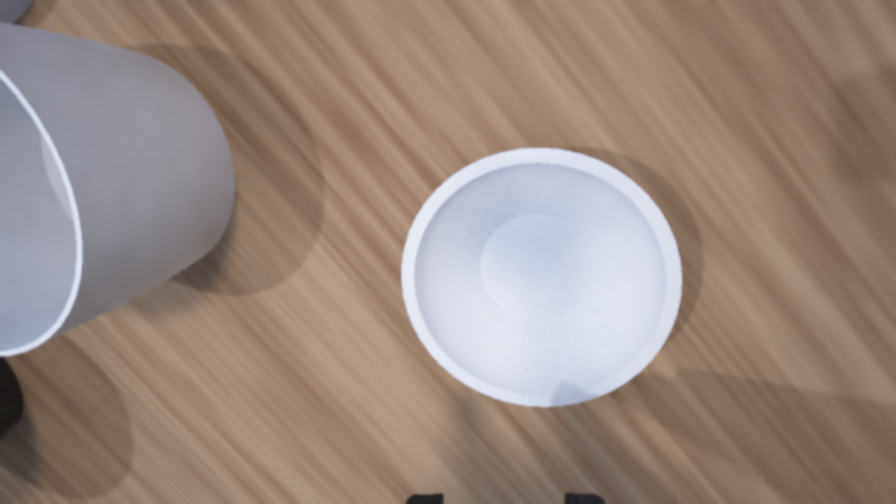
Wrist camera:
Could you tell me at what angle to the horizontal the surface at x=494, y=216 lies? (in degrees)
33
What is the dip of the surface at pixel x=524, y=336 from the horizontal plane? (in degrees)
34
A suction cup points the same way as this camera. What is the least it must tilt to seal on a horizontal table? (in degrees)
21
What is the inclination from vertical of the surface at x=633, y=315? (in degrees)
46
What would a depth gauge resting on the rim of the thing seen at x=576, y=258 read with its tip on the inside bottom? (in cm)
1.7
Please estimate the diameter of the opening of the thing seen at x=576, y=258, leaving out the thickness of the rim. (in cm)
7.3
